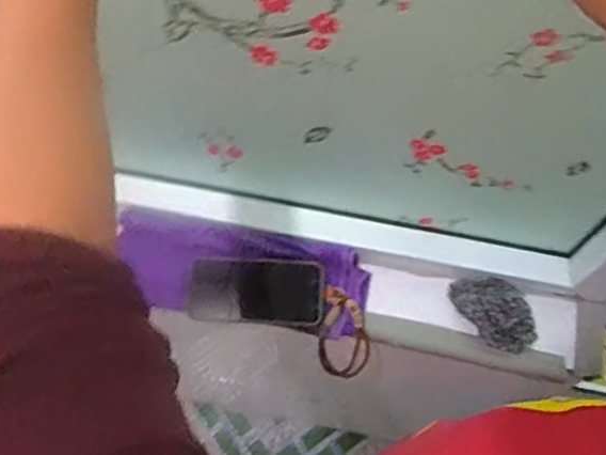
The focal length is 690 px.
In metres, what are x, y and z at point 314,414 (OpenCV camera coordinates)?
(0.023, 0.386, 1.412)

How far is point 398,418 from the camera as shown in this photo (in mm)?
1330

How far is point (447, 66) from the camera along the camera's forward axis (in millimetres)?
681

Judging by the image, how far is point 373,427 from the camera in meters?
1.371

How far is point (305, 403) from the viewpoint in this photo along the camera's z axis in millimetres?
1405

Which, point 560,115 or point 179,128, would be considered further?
point 179,128

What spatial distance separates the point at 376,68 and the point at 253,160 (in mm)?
205

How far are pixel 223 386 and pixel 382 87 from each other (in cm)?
89.6

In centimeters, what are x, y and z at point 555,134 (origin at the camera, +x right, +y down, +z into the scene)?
(25.3, -9.4, 69.6)

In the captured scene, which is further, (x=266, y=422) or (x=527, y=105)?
(x=266, y=422)

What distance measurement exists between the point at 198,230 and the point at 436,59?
354 mm

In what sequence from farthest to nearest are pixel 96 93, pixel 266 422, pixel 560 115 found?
pixel 266 422, pixel 560 115, pixel 96 93

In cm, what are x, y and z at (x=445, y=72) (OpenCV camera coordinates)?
(14.2, -15.5, 68.8)

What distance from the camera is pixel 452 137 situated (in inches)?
29.09

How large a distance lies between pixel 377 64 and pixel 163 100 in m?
0.269

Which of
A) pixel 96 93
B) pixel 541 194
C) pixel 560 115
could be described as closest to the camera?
pixel 96 93

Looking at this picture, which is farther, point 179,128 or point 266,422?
point 266,422

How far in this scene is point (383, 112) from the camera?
0.757 metres

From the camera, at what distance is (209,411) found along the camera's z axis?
1.438 m

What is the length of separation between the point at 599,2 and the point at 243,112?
0.519m

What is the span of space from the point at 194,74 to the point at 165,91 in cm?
4.5

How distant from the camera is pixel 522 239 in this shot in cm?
85.3

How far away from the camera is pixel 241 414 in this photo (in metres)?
1.442
